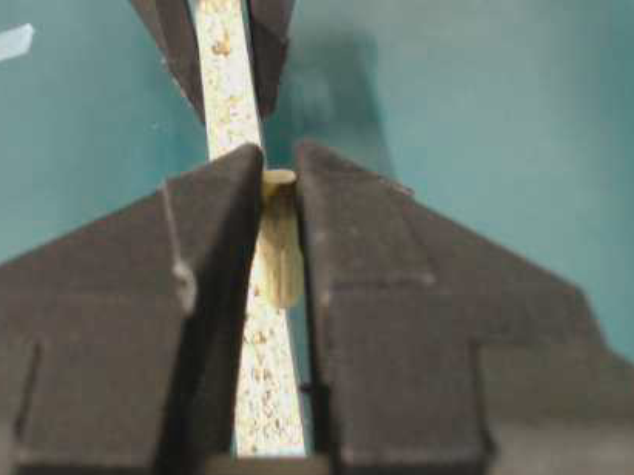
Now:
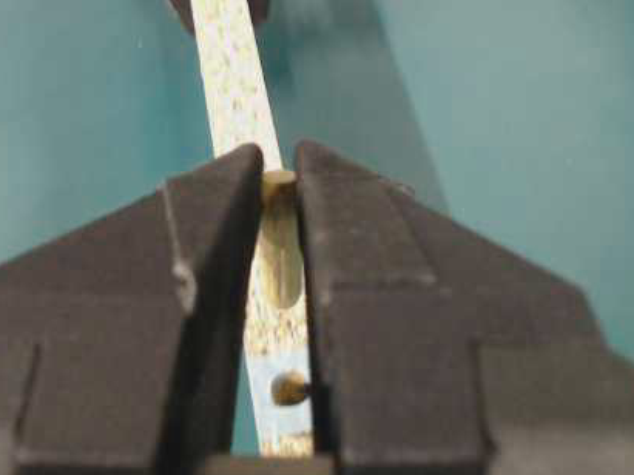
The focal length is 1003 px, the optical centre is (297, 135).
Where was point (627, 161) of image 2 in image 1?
[595, 267]
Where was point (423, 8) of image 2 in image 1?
[418, 108]
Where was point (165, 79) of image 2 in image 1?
[176, 163]
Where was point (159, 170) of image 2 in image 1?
hidden
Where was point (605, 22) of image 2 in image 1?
[584, 132]
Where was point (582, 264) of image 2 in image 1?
hidden
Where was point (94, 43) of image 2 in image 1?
[113, 124]
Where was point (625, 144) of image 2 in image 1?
[595, 250]
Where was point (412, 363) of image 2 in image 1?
on the gripper
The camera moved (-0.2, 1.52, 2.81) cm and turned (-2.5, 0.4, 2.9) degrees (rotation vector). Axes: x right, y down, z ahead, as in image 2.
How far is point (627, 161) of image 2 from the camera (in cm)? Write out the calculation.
Match in image 1: (595, 267)
Lens distortion: small
Without the rotation = (595, 267) rotated by (2.5, -0.4, -2.9) degrees = (591, 208)
Parallax in y = 208 - 161 = 47 px
Pixels from centre = 208 - 135 = 73 px
Depth = (focal length * move down - pixels from centre * move ahead) / parallax = (1003 * 1.52 - 73 * 2.81) / 47 = (1524.56 - 205.13) / 47 = 1319.43 / 47 = 28.1 cm
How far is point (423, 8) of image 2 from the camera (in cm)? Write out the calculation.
Match in image 1: (418, 108)
Lens distortion: small
Without the rotation = (418, 108) rotated by (2.5, -0.4, -2.9) degrees = (409, 58)
Parallax in y = 58 - 8 = 50 px
Pixels from centre = 58 - 135 = -77 px
Depth = (focal length * move down - pixels from centre * move ahead) / parallax = (1003 * 1.52 - (-77) * 2.81) / 50 = (1524.56 - (-216.37)) / 50 = 1740.93 / 50 = 34.8 cm
